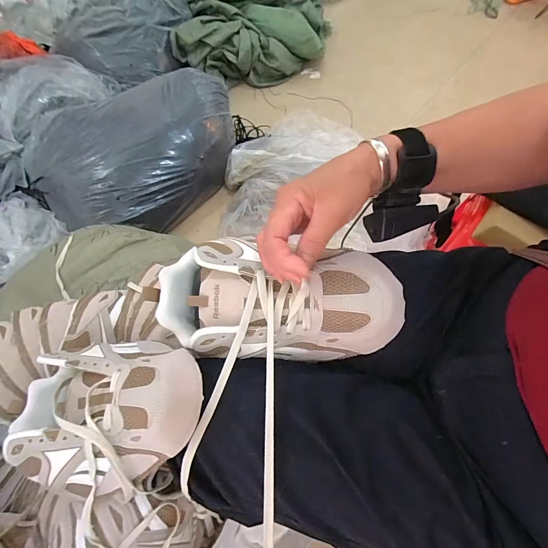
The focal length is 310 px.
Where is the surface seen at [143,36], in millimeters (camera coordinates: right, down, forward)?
(-402, -732, 972)

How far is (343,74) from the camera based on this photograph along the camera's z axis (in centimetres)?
117.0

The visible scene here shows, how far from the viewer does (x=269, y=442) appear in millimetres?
263

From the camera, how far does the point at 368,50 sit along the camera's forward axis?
121.5 centimetres

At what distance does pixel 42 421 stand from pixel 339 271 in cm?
37.1

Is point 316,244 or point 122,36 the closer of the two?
point 316,244

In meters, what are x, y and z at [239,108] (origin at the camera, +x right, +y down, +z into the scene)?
(-0.117, -0.556, 1.060)

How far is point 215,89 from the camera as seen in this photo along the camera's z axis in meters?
0.867

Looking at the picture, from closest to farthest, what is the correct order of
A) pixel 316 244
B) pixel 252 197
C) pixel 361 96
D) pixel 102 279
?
1. pixel 316 244
2. pixel 102 279
3. pixel 252 197
4. pixel 361 96

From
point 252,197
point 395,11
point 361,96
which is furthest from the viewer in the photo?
point 395,11

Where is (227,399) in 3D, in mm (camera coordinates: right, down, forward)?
(-42, 115, 289)

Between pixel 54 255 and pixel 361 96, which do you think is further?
pixel 361 96

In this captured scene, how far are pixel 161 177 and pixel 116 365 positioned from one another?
23.37 inches

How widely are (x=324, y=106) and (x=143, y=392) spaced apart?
112.2 cm

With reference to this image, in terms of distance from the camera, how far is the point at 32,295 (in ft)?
1.941

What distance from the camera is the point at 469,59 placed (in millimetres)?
1232

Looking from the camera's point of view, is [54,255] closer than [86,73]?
Yes

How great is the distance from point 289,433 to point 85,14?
1354 mm

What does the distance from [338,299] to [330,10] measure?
153.2 cm

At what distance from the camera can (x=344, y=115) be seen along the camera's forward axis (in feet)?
3.661

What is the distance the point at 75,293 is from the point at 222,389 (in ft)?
1.412

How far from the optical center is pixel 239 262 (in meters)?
0.313

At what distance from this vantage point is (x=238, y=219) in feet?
2.629
